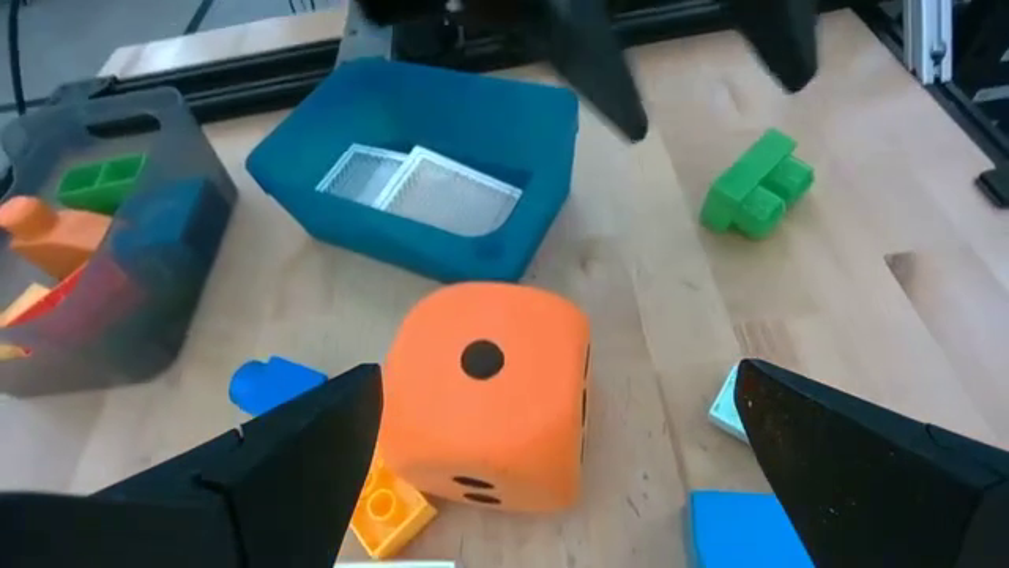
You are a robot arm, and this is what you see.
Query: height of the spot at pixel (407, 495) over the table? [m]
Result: 0.020
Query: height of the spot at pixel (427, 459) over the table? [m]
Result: 0.070
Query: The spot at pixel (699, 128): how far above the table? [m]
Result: 0.000
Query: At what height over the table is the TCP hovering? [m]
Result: 0.154
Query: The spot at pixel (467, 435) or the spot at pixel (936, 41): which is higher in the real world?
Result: spot at pixel (467, 435)
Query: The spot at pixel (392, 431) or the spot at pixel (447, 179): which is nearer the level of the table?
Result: spot at pixel (447, 179)
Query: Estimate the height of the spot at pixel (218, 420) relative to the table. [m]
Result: 0.000
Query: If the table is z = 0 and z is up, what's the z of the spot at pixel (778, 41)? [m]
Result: 0.166
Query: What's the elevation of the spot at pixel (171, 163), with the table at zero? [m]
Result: 0.065
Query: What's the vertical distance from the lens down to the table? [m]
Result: 0.256
